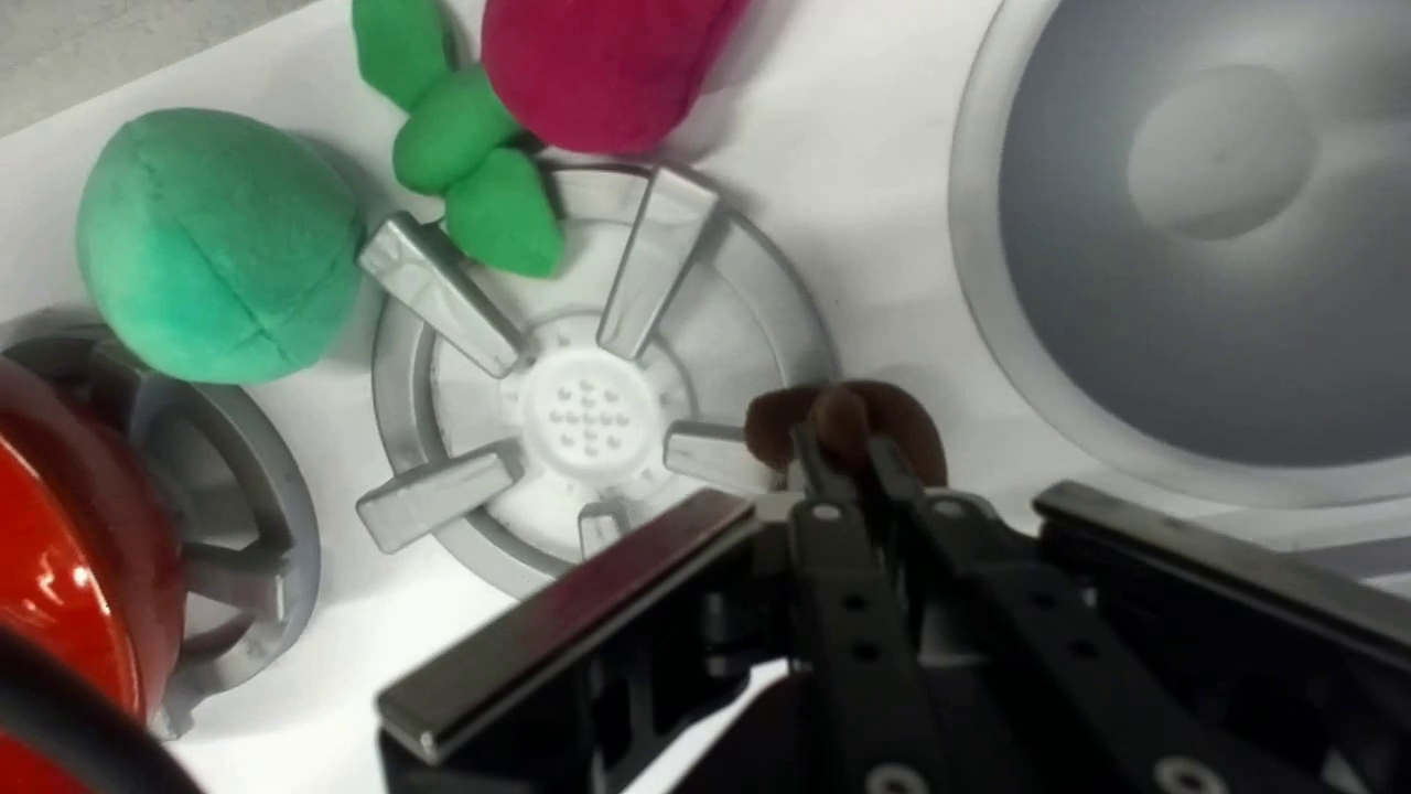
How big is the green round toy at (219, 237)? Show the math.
Physical size ≈ 6.3 cm
Endpoints: (207, 382), (230, 114)
Apparent size = √((230 - 207)² + (382 - 114)²) = 269 px
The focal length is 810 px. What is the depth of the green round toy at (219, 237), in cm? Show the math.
Depth = focal length · physical size / apparent size = 810 · 6.3 / 269 = 19.0 cm
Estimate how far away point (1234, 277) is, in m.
0.199
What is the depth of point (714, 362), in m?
0.213
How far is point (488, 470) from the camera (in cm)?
21.6
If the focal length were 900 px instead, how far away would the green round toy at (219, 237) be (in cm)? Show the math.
Depth = focal length · physical size / apparent size = 900 · 6.3 / 269 = 21.1 cm
